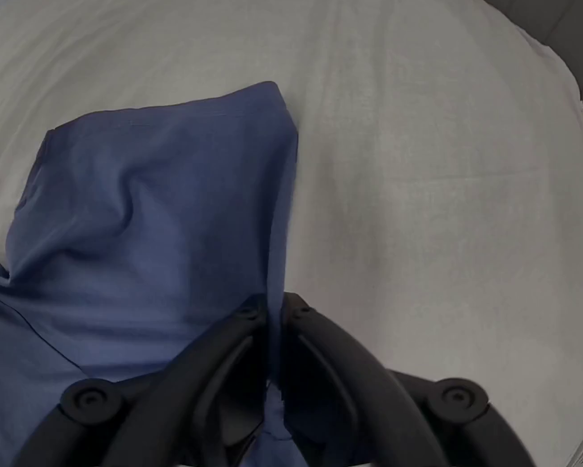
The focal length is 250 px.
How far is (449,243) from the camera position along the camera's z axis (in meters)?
0.14

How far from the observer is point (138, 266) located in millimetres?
111

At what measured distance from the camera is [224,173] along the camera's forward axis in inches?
5.08

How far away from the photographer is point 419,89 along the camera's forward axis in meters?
0.17

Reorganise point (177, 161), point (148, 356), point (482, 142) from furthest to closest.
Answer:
point (482, 142), point (177, 161), point (148, 356)

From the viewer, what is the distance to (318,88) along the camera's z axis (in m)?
0.15

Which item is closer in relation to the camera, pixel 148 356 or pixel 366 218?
pixel 148 356

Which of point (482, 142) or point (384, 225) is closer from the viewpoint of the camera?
point (384, 225)

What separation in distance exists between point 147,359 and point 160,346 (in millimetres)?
11

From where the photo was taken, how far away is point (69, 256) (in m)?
0.11

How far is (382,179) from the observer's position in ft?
0.46

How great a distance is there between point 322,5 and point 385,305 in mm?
285

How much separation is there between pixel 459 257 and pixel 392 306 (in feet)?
0.18

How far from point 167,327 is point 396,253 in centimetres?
12.1

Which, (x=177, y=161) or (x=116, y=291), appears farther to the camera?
(x=177, y=161)

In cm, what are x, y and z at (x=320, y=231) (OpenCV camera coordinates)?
(1.5, -0.1, 12.7)

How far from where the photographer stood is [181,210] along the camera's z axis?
12.3cm

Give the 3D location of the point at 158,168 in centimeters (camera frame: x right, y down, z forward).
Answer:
(-7.3, -3.4, 12.4)

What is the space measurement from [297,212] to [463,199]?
11.5 centimetres

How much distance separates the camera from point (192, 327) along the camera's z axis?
4.33 inches

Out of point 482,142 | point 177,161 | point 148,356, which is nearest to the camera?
point 148,356

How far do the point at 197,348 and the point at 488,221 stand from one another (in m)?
0.19

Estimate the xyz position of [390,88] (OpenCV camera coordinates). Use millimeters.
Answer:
(79, -107, 164)
